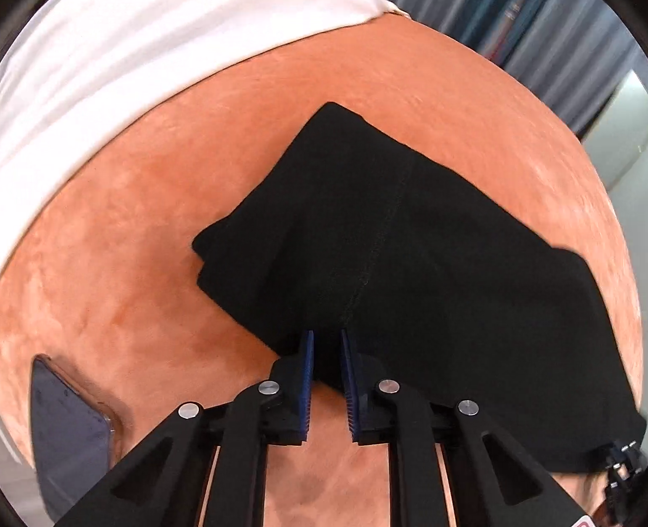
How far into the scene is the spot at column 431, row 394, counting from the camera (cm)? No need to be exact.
about 13 cm

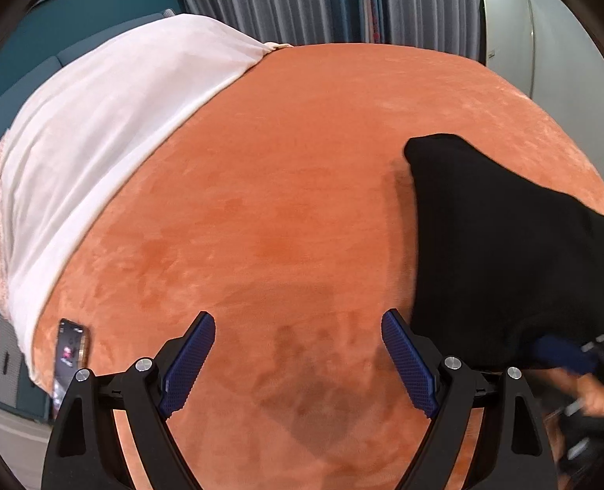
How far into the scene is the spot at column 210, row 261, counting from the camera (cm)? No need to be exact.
about 23 cm

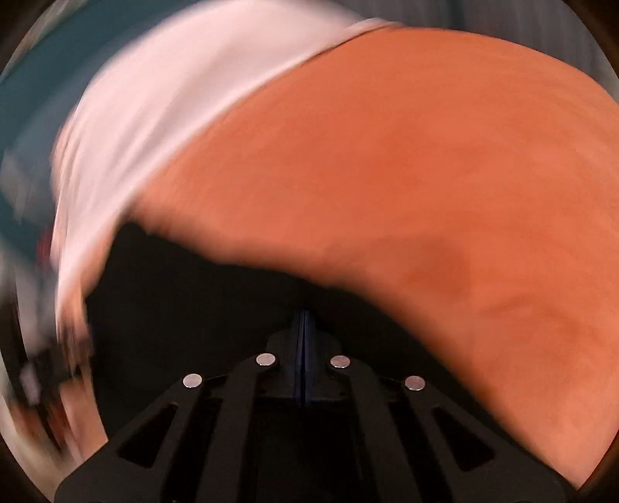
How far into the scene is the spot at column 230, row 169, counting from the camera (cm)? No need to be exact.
about 26 cm

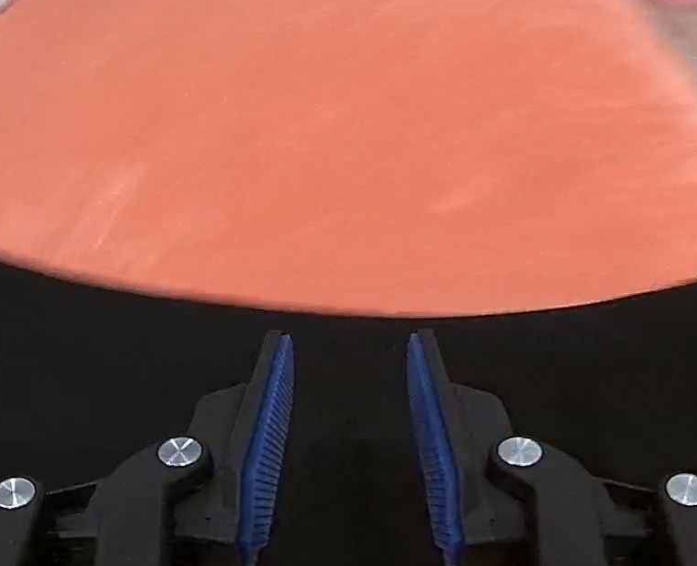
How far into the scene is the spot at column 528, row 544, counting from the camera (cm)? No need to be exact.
about 7 cm

